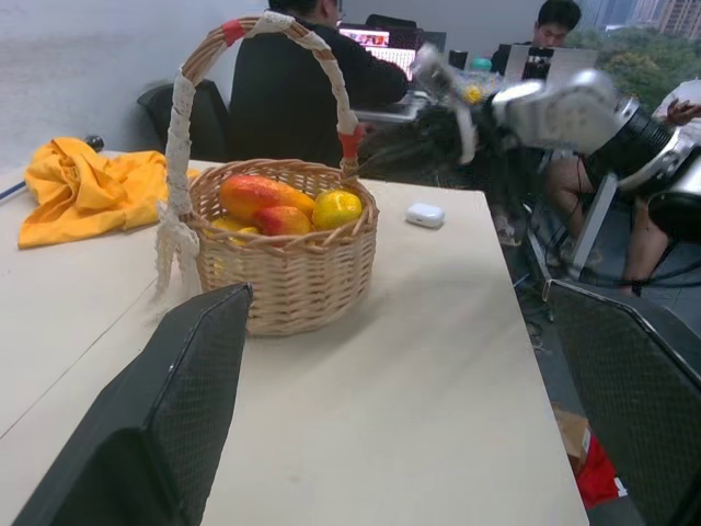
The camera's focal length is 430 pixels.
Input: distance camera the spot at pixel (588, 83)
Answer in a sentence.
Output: In camera coordinates, the spot at pixel (588, 83) has a depth of 36.2 centimetres.
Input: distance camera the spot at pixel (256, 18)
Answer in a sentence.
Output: In camera coordinates, the spot at pixel (256, 18) has a depth of 30.4 centimetres.
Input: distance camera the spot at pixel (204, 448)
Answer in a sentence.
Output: In camera coordinates, the spot at pixel (204, 448) has a depth of 7.1 centimetres.
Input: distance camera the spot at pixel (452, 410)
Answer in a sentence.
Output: In camera coordinates, the spot at pixel (452, 410) has a depth of 34.7 centimetres.
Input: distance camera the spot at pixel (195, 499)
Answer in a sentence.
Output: In camera coordinates, the spot at pixel (195, 499) has a depth of 6.8 centimetres.
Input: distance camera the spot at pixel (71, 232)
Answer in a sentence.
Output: In camera coordinates, the spot at pixel (71, 232) has a depth of 53.5 centimetres.
